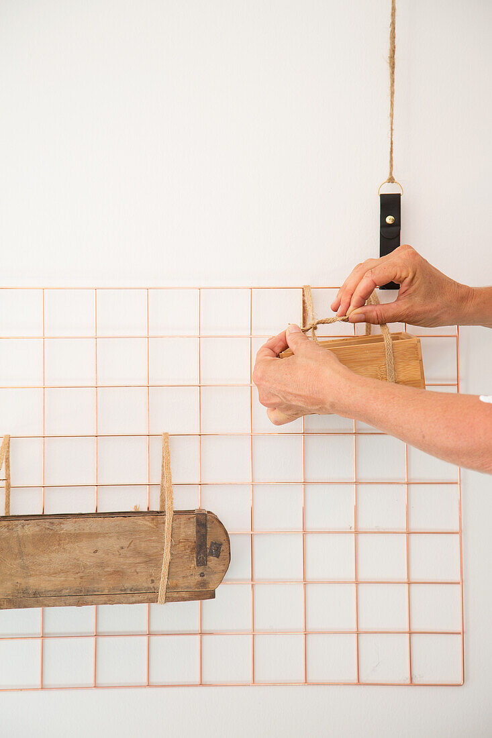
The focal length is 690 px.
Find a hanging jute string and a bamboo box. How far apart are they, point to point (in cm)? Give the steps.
Hanging jute string: pixel (169, 514), depth ≈ 69.6 cm
Bamboo box: pixel (374, 356), depth ≈ 64.9 cm
Gap across the image ≈ 25.4 cm
Depth gap = 69.6 − 64.9 = 4.7 cm
Distance = √(gap across the image² + depth gap²) = √(25.4² + 4.7²) = 25.8 cm
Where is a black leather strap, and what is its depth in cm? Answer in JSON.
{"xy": [389, 228], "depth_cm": 73.6}
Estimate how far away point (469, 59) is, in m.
0.749
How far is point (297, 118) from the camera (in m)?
0.751
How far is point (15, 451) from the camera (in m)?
0.746
